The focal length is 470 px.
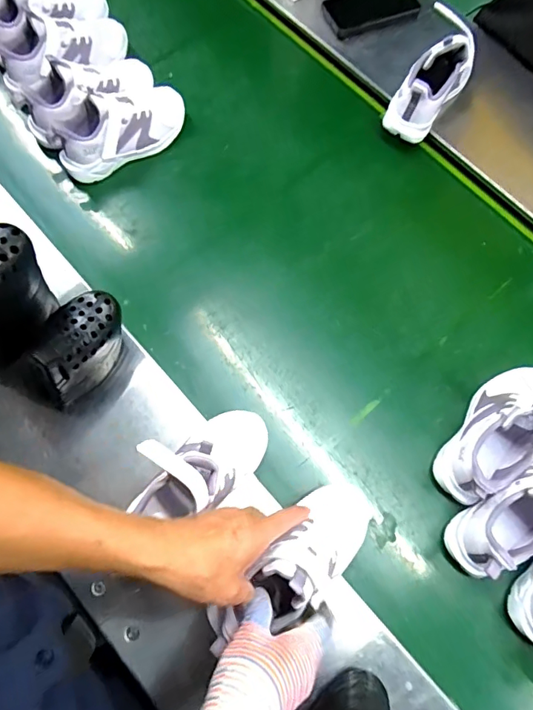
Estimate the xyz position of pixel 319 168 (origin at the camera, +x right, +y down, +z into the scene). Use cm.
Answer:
(8.5, -30.1, 75.1)

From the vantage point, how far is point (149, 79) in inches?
28.99

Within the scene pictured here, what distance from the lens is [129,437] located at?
586 mm

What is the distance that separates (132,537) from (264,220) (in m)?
0.515

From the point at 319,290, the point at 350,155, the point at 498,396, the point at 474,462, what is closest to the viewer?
the point at 474,462

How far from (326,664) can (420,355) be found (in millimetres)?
398

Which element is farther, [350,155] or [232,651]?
[350,155]

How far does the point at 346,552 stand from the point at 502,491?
7.75 inches

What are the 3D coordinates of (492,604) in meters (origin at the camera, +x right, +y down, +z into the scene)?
(0.280, 0.308, 0.584)

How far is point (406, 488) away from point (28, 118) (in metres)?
0.785

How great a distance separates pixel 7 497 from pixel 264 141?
2.121 feet

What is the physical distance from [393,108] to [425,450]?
50.8 centimetres

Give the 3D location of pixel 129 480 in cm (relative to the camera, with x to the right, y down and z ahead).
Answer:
(-16.6, 15.2, 56.6)

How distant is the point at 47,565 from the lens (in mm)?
339

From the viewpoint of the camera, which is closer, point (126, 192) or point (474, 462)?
point (474, 462)

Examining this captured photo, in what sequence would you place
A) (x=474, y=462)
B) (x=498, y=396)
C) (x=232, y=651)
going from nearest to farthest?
(x=232, y=651) < (x=474, y=462) < (x=498, y=396)

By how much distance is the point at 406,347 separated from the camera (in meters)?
0.661

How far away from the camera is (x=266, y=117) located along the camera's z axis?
0.775 m

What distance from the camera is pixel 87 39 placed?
0.734m

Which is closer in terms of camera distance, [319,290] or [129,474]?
[129,474]

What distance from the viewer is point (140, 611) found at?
21.48 inches

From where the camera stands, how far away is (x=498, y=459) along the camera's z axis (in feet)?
1.918

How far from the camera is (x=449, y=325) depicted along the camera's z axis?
0.672m
